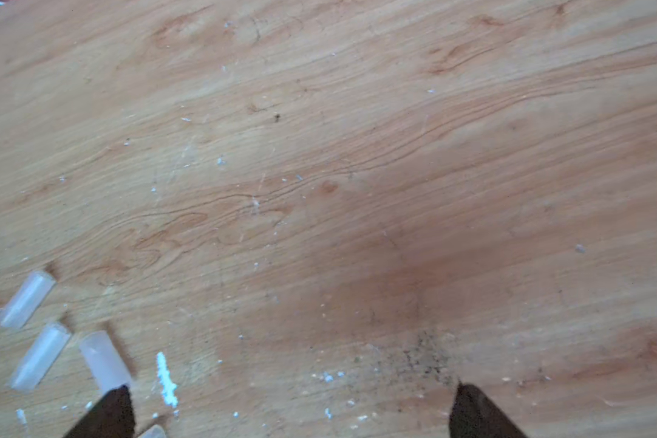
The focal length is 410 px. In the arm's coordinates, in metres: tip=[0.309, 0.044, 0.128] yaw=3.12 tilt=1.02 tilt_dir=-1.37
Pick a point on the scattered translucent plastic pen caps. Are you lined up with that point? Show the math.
Scattered translucent plastic pen caps: pixel (39, 358)
Going straight down, the gripper lands at: (370, 411)
Error right in the picture: about -0.194 m
Error up in the picture: about 0.030 m
Picture right, in the arm's axes = (cos(yaw), sin(yaw)) = (cos(3.12), sin(3.12)) = (-1.000, 0.022)
Picture up, in the arm's axes = (-sin(yaw), cos(yaw)) = (-0.022, -1.000)
Move = error right * picture right + error up * picture up = -0.194 * (-1.000, 0.022) + 0.030 * (-0.022, -1.000) = (0.193, -0.034) m
Goal = tip + move = (0.309, 0.044) + (0.193, -0.034) = (0.502, 0.010) m
Length of the move = sqrt(0.193^2 + (-0.034)^2) = 0.196 m
Lined up (within 0.02 m)? 0.196 >= 0.02, so no
